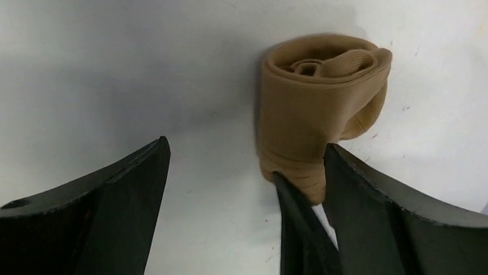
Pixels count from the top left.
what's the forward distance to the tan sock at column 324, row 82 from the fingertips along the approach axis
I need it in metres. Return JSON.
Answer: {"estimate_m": 0.027}
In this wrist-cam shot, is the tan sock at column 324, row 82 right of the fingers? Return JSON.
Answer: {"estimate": true}
